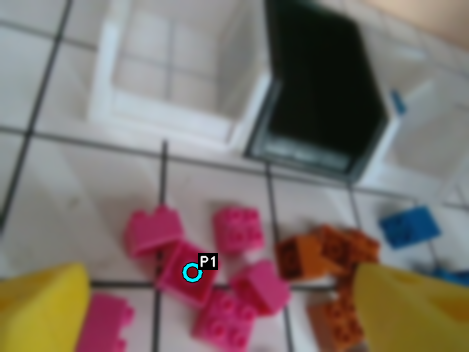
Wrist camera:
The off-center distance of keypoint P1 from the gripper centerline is 1.7 centimetres left.
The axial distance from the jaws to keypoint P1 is 8.2 centimetres.
